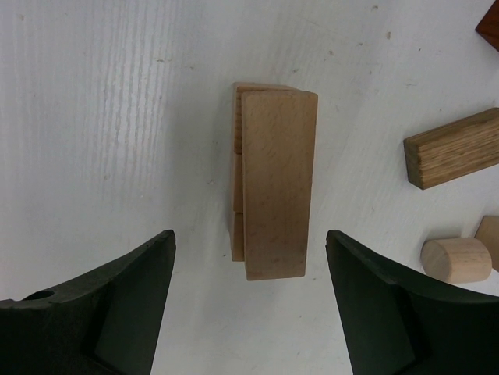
Input: From the wrist camera view, how far is the grained oblong block at column 279, row 119 from the fingertips, in cm?
Output: 5.5 cm in a straight line.
Input: How far must the end effector move forward until its tips are level with the small wooden cylinder at column 454, row 261, in cm?
Output: 0.7 cm from the fingertips.
Input: Is the small wooden cylinder at column 454, row 261 to your left, gripper-wise?
Output: nope
Input: How far is the fingertip position from the pale tan oblong block at column 487, row 233, in cm?
Output: Looks like 17.1 cm.
